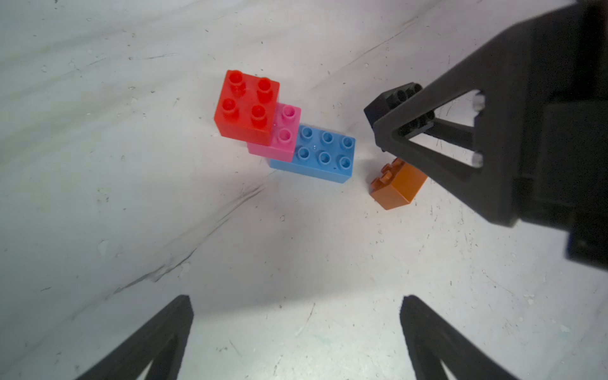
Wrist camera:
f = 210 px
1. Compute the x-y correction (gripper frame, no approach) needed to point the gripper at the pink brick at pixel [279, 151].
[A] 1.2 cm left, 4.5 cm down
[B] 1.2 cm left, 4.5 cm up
B
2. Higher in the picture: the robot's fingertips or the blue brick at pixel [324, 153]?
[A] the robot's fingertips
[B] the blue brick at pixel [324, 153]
B
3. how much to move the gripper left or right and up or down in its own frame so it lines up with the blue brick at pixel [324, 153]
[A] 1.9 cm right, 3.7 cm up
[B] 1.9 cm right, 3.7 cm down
A
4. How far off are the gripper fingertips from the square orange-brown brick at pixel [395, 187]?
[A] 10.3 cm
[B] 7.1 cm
A
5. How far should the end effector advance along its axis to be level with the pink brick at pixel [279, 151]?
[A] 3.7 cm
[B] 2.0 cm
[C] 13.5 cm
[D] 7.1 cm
D
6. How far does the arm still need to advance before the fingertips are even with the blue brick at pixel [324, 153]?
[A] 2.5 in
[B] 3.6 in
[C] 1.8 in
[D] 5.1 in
B
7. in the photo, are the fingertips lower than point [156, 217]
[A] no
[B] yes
B
